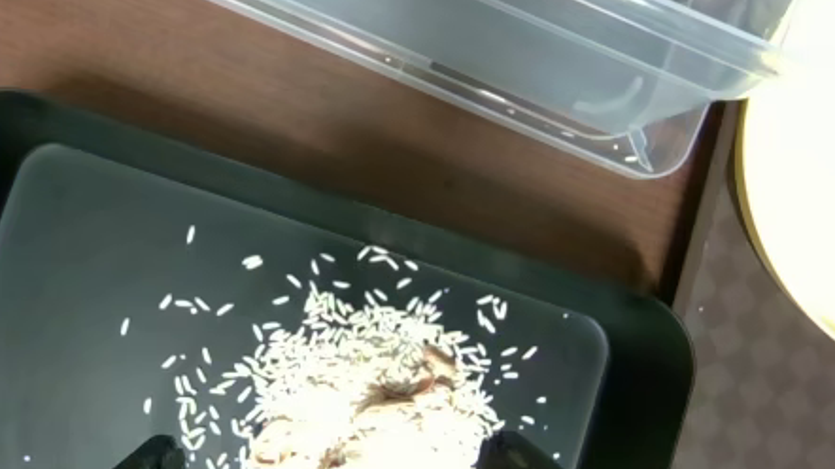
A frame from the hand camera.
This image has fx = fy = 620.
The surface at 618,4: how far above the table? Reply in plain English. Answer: Its height is 10.0 centimeters.
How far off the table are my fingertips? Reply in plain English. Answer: I'd estimate 14.7 centimeters.
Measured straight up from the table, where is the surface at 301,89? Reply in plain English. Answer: Its height is 0.0 centimeters.
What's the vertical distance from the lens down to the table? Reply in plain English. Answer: The camera is at 24.5 centimeters.
